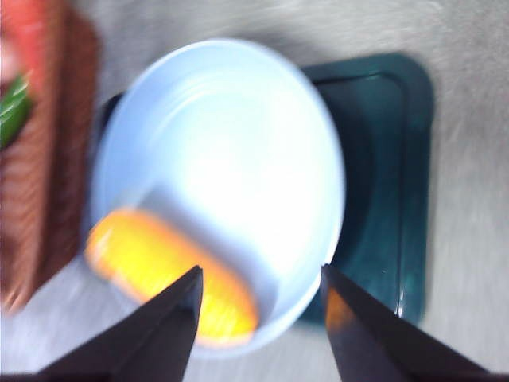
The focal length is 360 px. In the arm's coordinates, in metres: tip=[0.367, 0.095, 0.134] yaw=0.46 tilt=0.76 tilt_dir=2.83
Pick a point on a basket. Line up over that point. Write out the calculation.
Basket: pixel (40, 183)
Spot straight below the gripper: (359, 262)
Error right in the picture: about -0.223 m
Error up in the picture: about 0.052 m
Picture right, in the arm's axes = (cos(yaw), sin(yaw)) = (cos(0.46), sin(0.46)) = (0.896, 0.444)
Picture up, in the arm's axes = (-sin(yaw), cos(yaw)) = (-0.444, 0.896)
Move = error right * picture right + error up * picture up = -0.223 * (0.896, 0.444) + 0.052 * (-0.444, 0.896) = (-0.223, -0.052) m
Target = tip + move = (0.367, 0.095) + (-0.223, -0.052) = (0.144, 0.043) m
Length of the move = sqrt((-0.223)^2 + (-0.052)^2) = 0.229 m
Lined up to begin with (within 0.02 m)? 0.229 >= 0.02, so no
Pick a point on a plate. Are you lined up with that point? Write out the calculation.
Plate: pixel (239, 143)
Spot straight below the gripper: (359, 262)
Error right in the picture: about -0.077 m
Error up in the picture: about 0.077 m
Picture right, in the arm's axes = (cos(yaw), sin(yaw)) = (cos(0.46), sin(0.46)) = (0.896, 0.444)
Picture up, in the arm's axes = (-sin(yaw), cos(yaw)) = (-0.444, 0.896)
Move = error right * picture right + error up * picture up = -0.077 * (0.896, 0.444) + 0.077 * (-0.444, 0.896) = (-0.103, 0.035) m
Target = tip + move = (0.367, 0.095) + (-0.103, 0.035) = (0.264, 0.130) m
Length of the move = sqrt((-0.103)^2 + 0.035^2) = 0.109 m
Lined up (within 0.02 m)? 0.109 >= 0.02, so no
